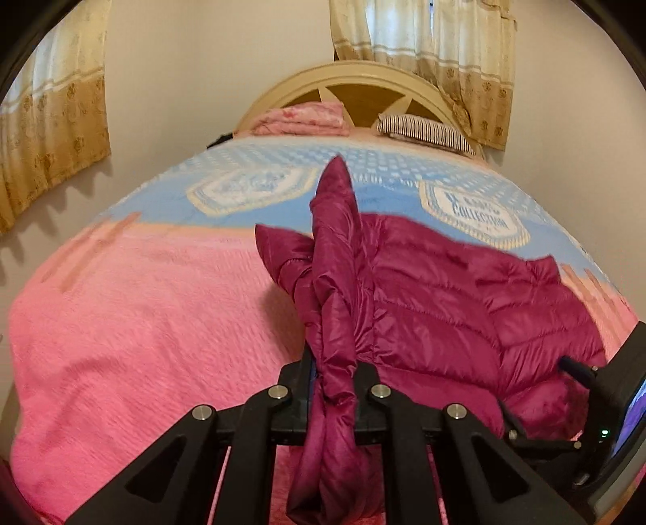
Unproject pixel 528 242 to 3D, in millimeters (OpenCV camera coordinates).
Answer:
(494, -85, 448)

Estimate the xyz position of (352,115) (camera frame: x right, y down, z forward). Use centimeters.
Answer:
(19.4, -116.2, 150.4)

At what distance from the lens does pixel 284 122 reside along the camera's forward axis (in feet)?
3.955

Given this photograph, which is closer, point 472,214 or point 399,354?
point 399,354

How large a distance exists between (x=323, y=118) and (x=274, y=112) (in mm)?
301

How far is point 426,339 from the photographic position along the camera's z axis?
150 millimetres

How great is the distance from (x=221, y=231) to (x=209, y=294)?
0.157m

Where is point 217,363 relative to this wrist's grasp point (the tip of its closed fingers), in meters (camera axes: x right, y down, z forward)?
(-0.101, 0.046, 0.078)

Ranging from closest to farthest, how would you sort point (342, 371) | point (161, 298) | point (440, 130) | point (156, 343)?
1. point (342, 371)
2. point (156, 343)
3. point (161, 298)
4. point (440, 130)

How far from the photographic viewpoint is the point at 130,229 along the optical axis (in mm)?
391

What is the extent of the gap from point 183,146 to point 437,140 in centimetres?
198.6

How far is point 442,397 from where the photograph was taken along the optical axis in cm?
11.9

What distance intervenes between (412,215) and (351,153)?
530 millimetres

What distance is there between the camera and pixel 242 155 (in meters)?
0.842

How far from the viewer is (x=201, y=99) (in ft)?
4.996

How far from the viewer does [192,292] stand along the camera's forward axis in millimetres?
276

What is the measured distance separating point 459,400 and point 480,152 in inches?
79.85

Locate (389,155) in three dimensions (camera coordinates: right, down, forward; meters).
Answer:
(0.259, -0.493, 0.898)

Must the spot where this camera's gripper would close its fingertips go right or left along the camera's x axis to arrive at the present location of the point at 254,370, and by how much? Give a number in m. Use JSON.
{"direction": "left", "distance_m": 0.064}

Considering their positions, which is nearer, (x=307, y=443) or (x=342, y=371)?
(x=307, y=443)

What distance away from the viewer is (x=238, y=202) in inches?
18.98

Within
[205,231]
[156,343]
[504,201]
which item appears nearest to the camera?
[156,343]

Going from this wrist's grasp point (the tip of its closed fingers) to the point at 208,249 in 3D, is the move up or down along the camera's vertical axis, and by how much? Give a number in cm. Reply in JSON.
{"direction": "up", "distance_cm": 7.7}

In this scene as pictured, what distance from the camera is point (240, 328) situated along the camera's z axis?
24.2 centimetres

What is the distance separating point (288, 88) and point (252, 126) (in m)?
0.527

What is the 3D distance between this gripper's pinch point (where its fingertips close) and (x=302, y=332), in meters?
0.117

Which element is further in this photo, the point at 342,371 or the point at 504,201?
the point at 504,201
